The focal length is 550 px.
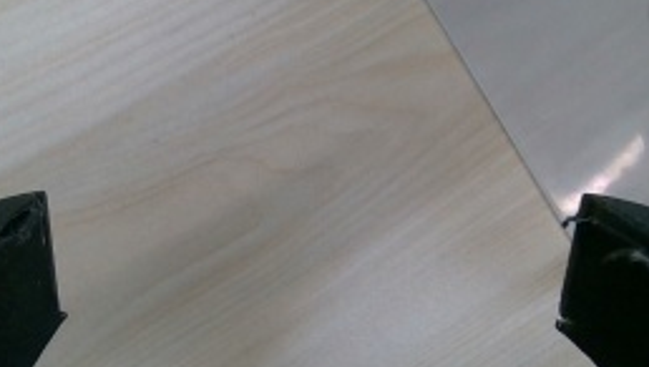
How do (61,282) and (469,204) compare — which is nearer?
(61,282)

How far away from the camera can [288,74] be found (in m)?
0.20

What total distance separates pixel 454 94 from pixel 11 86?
16.1cm

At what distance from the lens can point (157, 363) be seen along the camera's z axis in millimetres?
181

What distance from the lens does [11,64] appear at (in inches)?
7.11

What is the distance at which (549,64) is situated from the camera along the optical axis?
0.22 m

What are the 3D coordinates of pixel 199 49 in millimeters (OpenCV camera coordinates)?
(-45, -49, 194)

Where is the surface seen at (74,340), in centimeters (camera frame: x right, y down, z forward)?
(-8.5, 5.4, 17.6)

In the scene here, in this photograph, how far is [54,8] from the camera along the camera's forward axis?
0.607ft

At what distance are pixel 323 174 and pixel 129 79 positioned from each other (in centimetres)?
7.7

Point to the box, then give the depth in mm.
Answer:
[579,46], 222 mm

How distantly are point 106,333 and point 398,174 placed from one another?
11.7cm

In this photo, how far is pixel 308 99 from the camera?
0.20m

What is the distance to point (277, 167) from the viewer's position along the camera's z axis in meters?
0.20

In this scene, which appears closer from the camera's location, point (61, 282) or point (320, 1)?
point (61, 282)

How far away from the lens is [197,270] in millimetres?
186

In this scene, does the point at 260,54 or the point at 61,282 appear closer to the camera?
the point at 61,282

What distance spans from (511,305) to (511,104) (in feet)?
0.24
